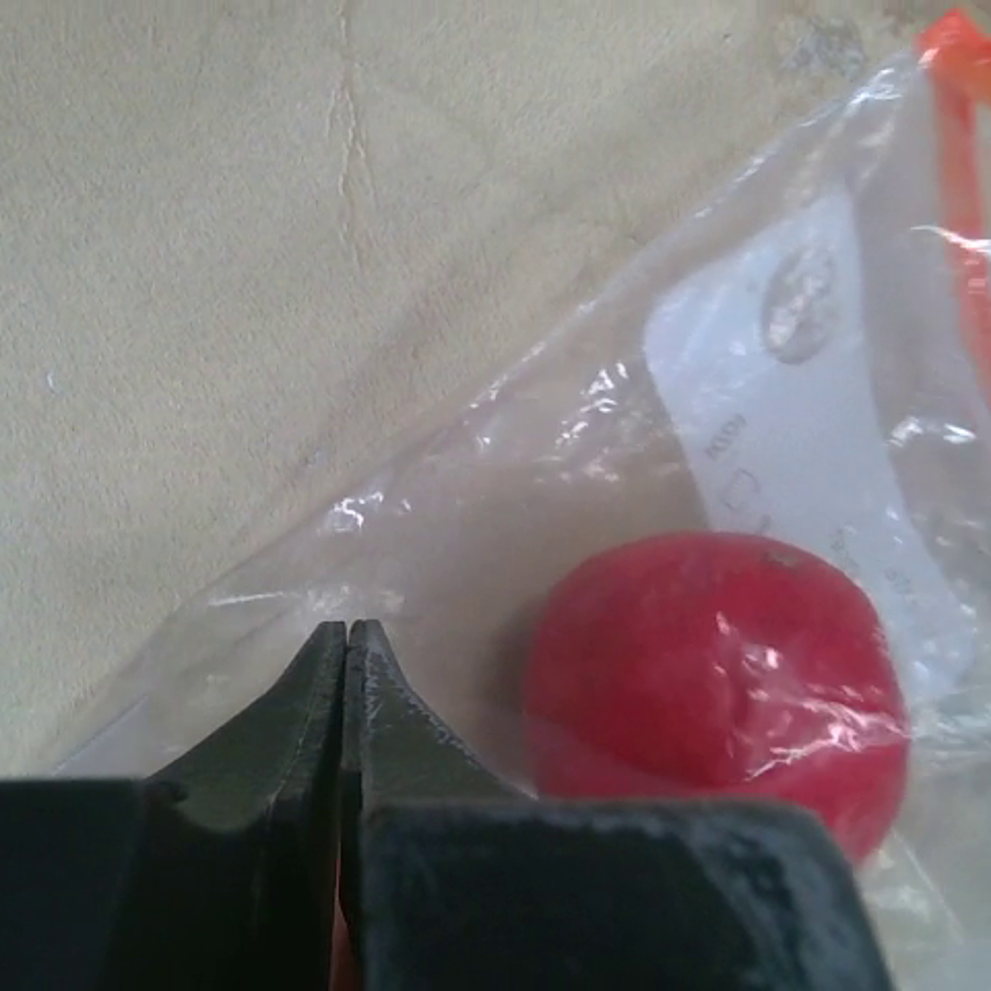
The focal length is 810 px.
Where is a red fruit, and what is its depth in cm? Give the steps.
Position in the image: (705, 661)
Edges: (536, 640), (907, 719)
Apparent span = √((907 - 536)² + (719 - 640)²) = 379 px
True span ≈ 7.0 cm
Distance = focal length × true span / apparent span = 810 × 7.0 / 379 = 15.0 cm
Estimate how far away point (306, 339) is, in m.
0.175
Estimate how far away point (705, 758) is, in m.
0.136
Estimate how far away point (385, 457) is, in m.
0.181
